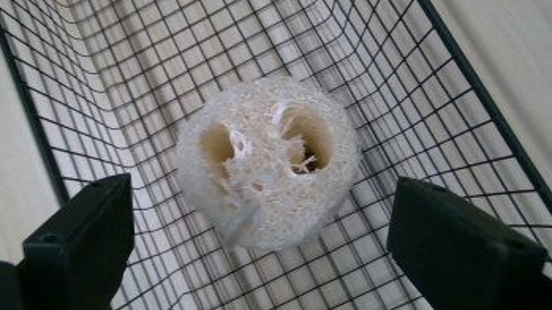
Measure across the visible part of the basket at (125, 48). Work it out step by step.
Real size ≈ 16.5 cm
Opposite edges: (46, 166), (533, 166)
Size in the image = 533 - 46 = 487 px
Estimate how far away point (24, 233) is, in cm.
21.0
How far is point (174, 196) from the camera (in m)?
0.200
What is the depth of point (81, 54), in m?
0.219
